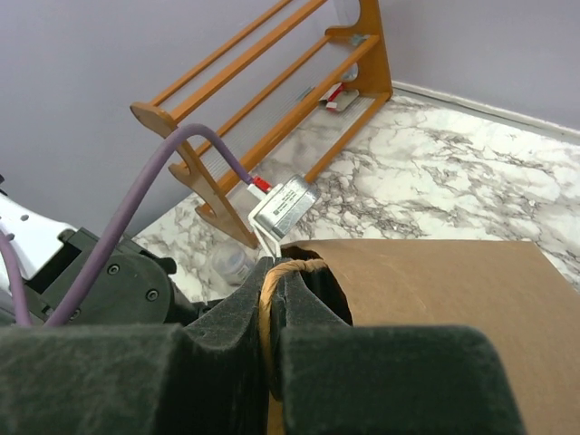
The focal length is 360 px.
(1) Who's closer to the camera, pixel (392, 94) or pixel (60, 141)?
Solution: pixel (60, 141)
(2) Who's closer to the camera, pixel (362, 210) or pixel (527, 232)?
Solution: pixel (527, 232)
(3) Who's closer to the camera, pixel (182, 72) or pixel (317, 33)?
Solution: pixel (182, 72)
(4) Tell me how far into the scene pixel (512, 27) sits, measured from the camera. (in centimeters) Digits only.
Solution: 57.8
